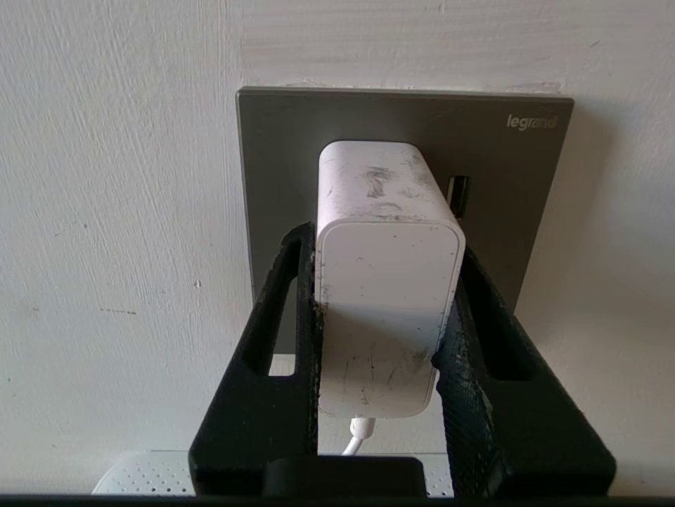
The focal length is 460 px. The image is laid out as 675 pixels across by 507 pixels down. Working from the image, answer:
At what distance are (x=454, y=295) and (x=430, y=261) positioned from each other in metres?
0.011

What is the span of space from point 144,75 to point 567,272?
5.68 inches

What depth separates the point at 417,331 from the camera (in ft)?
0.323

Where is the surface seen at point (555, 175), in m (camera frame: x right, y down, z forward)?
(0.060, -0.022, 0.129)

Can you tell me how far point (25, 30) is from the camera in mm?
121

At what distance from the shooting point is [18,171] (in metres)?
0.137

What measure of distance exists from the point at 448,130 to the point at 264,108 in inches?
1.91

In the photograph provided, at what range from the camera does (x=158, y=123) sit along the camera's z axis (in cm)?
13.2

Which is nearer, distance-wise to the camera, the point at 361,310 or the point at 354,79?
the point at 361,310

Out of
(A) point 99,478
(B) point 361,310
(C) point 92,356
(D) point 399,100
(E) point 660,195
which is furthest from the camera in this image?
(A) point 99,478

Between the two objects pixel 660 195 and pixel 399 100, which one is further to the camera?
pixel 660 195

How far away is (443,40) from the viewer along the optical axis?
124 mm

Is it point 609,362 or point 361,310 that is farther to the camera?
point 609,362

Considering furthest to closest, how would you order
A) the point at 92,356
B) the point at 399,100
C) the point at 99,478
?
the point at 99,478 → the point at 92,356 → the point at 399,100

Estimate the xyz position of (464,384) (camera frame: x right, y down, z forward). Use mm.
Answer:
(22, 23, 81)

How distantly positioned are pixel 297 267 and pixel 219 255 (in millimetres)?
46

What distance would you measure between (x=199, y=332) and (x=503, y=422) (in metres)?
0.122

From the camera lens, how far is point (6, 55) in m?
0.123

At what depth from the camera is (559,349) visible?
0.172m

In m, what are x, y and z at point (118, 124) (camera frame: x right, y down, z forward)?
(-0.063, -0.037, 0.132)

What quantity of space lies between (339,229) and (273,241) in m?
0.054

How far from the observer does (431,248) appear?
8.8 centimetres

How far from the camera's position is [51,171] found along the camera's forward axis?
13.7cm
